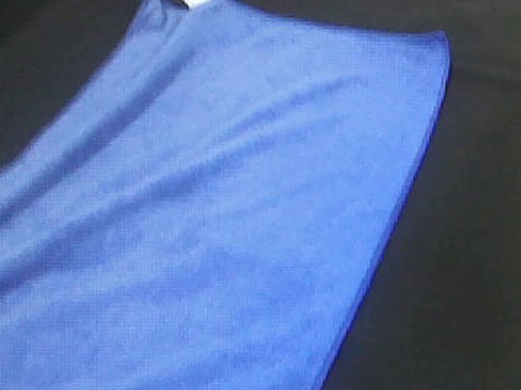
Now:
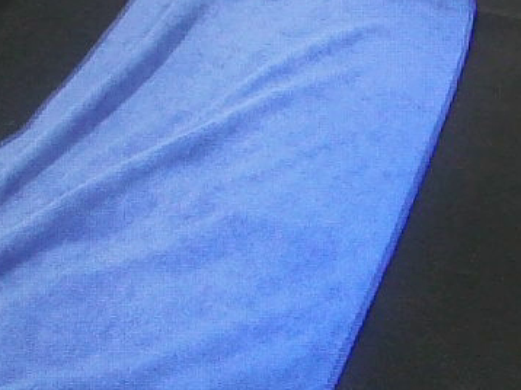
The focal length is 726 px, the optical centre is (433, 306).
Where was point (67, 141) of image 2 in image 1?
[58, 174]
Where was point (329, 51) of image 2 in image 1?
[311, 97]
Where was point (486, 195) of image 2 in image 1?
[456, 237]
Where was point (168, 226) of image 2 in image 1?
[153, 257]
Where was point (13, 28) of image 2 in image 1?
[7, 64]
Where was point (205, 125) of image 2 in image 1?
[192, 163]
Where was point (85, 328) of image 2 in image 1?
[71, 352]
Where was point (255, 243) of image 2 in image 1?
[236, 276]
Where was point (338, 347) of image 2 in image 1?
[313, 375]
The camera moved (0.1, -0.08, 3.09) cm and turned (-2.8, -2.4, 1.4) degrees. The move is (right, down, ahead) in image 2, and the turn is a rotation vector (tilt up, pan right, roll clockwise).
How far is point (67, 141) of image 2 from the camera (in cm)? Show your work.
Match in image 1: (58, 174)
Lens distortion: small
With the camera's turn undone = (58, 174) rotated by (2.8, 2.4, -1.4) degrees = (89, 149)
Parallax in x = 89 - 67 = 22 px
Pixels from centre = 89 - 433 = -344 px
Depth = (focal length * move right - pixels from centre * move ahead) / parallax = (726 * 0.1 - (-344) * 3.09) / 22 = (72.6 - (-1062.96)) / 22 = 1135.56 / 22 = 51.6 cm
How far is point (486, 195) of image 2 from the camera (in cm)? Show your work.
Match in image 1: (456, 237)
Lens distortion: small
With the camera's turn undone = (456, 237) rotated by (2.8, 2.4, -1.4) degrees = (485, 200)
Parallax in y = 200 - 195 = 5 px, too small to triangulate
Depth by eye ≈ 51.4 cm
